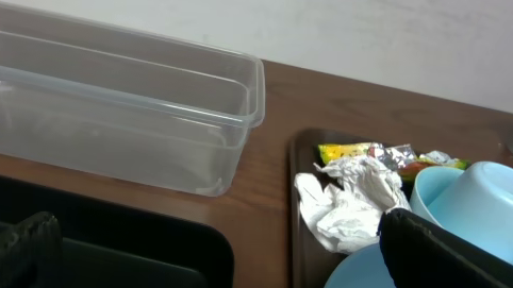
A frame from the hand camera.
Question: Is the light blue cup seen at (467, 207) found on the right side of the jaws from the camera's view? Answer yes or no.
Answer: Yes

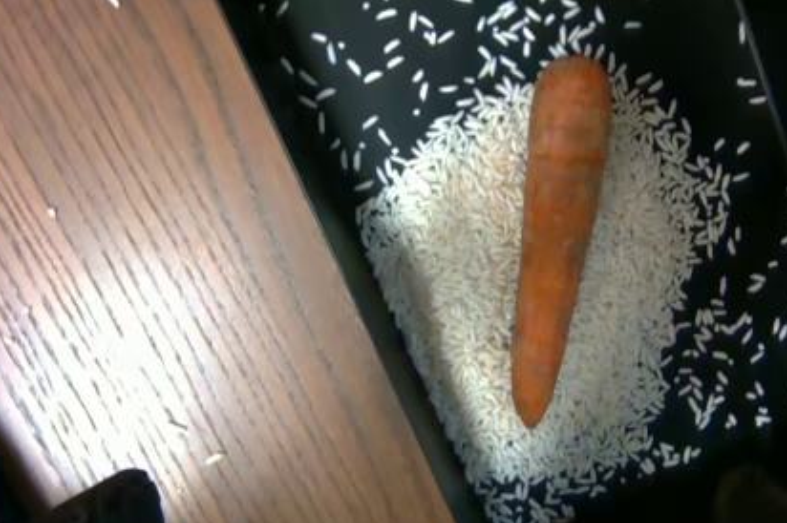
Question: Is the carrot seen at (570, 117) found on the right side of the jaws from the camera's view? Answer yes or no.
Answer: Yes

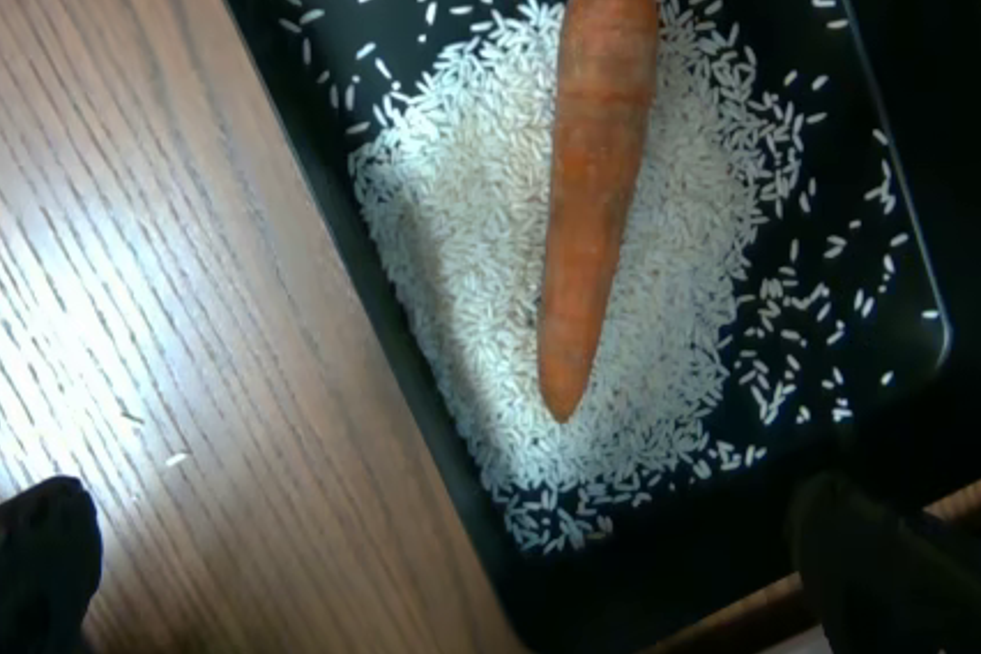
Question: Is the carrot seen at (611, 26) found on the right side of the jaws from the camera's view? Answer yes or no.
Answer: Yes

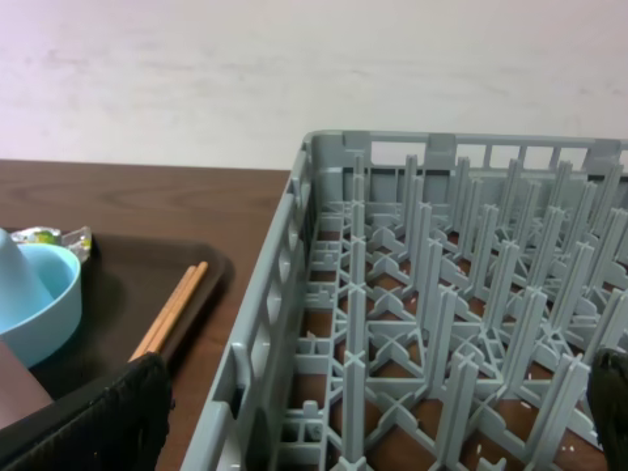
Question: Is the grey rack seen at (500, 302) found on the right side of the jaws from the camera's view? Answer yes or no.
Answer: Yes

